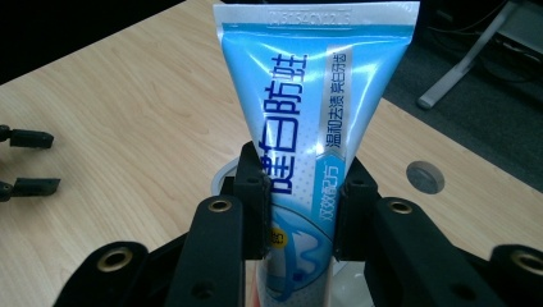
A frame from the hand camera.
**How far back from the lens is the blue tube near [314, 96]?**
Depth: 8.4 centimeters.

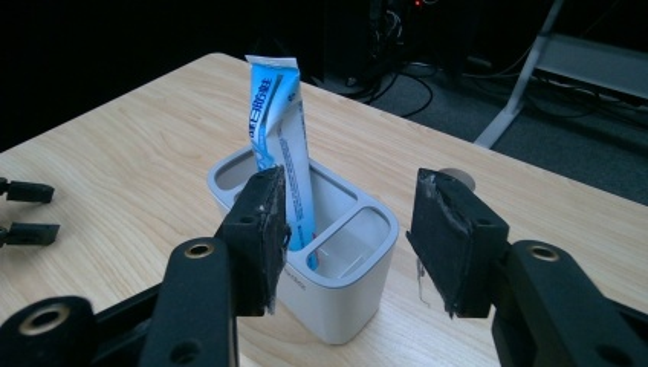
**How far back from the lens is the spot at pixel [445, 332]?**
Depth: 28.1 centimeters.

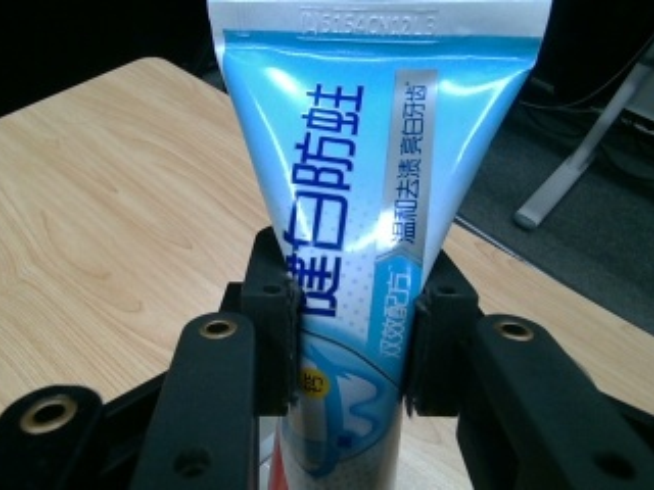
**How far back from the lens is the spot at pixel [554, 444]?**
Depth: 5.2 centimeters.

